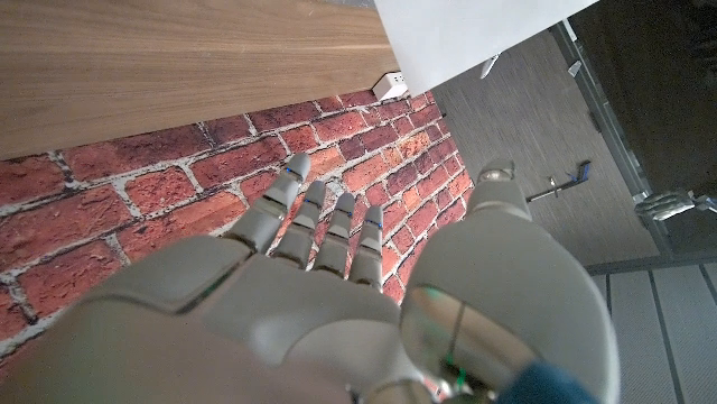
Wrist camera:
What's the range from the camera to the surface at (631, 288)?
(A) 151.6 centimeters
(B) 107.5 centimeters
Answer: (A)
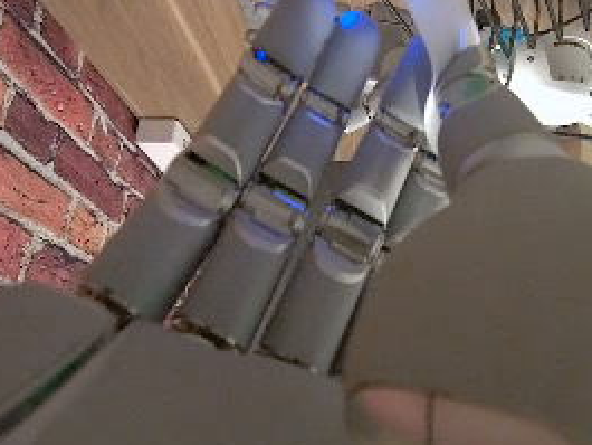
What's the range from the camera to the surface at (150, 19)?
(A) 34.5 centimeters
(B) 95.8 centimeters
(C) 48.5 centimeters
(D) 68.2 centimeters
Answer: (D)
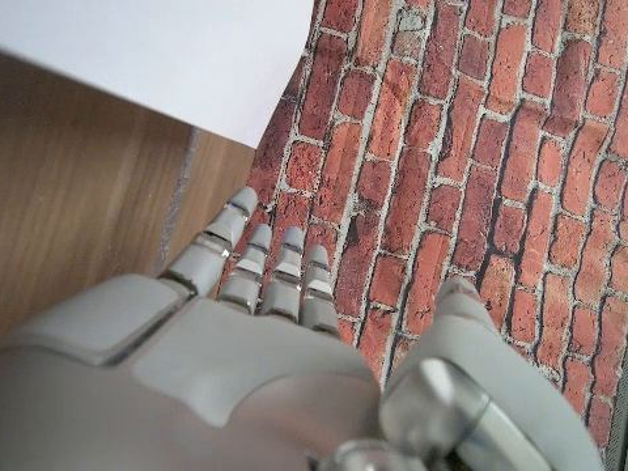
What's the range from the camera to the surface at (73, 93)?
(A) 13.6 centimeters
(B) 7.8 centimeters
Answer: (A)
